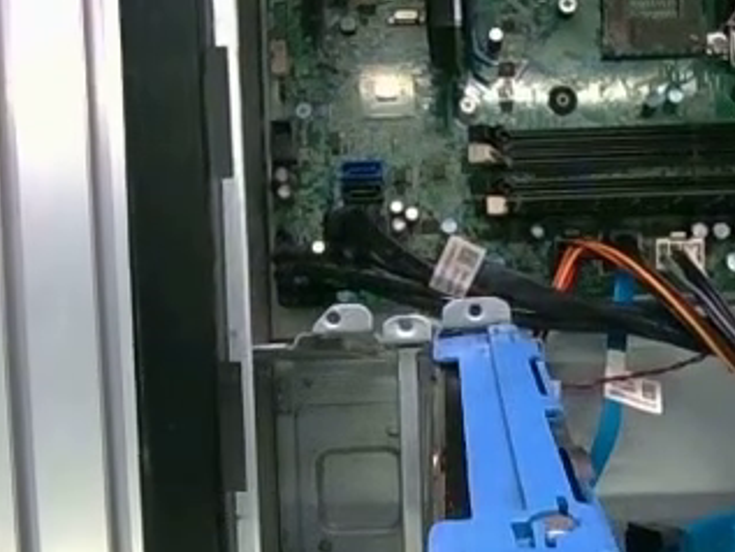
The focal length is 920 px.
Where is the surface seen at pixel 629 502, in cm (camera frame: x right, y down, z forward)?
(11.2, 9.6, 37.8)

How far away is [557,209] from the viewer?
36.4cm

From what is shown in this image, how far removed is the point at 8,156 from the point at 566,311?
255 millimetres

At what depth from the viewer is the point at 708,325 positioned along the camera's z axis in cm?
31.3

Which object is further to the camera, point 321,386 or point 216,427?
point 321,386

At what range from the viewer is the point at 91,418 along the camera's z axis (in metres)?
0.404

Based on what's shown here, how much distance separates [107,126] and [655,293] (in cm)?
24.3

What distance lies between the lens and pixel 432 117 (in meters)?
0.383

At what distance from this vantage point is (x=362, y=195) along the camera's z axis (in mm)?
379

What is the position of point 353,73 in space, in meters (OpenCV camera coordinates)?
(-0.005, -0.081, 0.388)

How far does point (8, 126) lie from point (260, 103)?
116 millimetres

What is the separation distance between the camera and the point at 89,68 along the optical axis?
420 millimetres

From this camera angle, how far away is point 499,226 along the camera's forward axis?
0.374 m

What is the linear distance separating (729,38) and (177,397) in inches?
10.82

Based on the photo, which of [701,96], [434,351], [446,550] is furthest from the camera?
[701,96]

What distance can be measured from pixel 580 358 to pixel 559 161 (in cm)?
8.1

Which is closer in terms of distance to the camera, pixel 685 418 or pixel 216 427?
pixel 216 427

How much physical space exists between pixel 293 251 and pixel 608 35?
0.507 feet

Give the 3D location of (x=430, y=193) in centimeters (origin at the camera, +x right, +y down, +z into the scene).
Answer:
(2.6, -3.3, 37.9)

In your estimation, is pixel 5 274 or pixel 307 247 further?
pixel 5 274

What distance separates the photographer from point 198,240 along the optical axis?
0.225 m

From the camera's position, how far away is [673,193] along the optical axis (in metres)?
0.359

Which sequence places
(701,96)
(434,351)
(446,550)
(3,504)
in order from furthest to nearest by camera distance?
(3,504) > (701,96) > (434,351) > (446,550)
